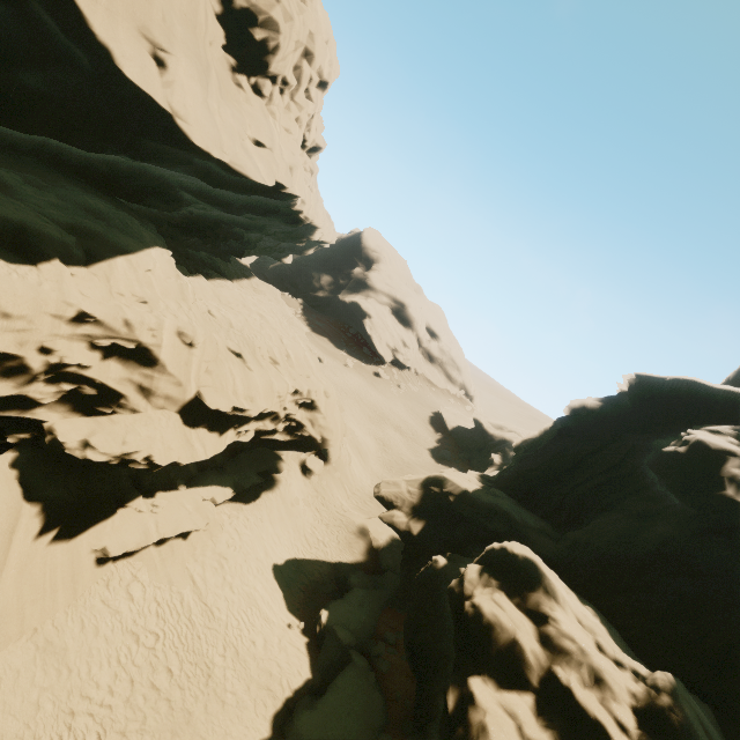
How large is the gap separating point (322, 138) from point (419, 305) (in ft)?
177

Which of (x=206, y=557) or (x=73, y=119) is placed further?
(x=206, y=557)

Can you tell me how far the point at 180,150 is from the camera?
1040 cm

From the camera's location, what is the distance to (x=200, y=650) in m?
12.2

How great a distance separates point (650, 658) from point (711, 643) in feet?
5.49

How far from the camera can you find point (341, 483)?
28.0m

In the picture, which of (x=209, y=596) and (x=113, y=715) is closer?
(x=113, y=715)

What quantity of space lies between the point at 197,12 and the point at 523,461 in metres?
24.6

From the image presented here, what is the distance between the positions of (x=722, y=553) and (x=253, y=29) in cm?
2369

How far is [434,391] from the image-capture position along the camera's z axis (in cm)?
6725

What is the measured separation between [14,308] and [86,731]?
10.8 metres

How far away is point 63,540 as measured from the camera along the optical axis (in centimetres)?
1108

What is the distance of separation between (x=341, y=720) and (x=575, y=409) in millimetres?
19150

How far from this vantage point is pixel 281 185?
45.8ft

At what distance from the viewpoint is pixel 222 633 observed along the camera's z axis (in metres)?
13.1

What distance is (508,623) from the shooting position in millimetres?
9469

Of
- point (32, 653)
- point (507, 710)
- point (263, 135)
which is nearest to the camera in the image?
point (507, 710)

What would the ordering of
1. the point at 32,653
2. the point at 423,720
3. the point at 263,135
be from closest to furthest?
the point at 32,653 < the point at 423,720 < the point at 263,135

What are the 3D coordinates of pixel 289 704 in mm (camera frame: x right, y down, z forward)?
(-2601, 10835, 11977)

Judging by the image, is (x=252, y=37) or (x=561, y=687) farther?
(x=252, y=37)

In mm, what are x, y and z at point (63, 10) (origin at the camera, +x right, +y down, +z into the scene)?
(-6618, -7740, 7977)

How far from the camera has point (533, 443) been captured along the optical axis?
23719mm

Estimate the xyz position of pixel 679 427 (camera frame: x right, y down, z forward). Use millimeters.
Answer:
(14524, 2688, 17375)
